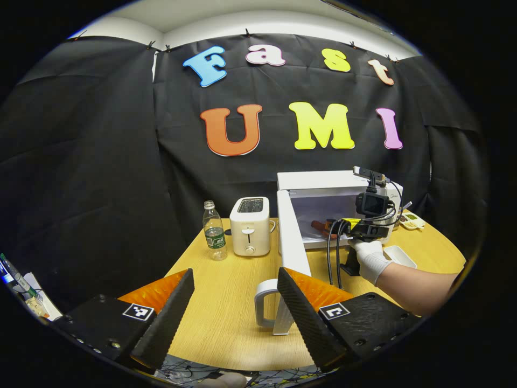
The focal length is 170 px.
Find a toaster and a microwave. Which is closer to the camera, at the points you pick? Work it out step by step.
Toaster: pixel (250, 225), depth ≈ 48.9 cm
Microwave: pixel (322, 186), depth ≈ 43.6 cm
Comparison: 43.6 < 48.9
Answer: microwave
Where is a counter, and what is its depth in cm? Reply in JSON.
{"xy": [219, 312], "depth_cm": 31.3}
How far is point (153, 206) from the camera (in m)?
0.771
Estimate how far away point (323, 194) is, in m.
0.430
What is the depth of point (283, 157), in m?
0.818
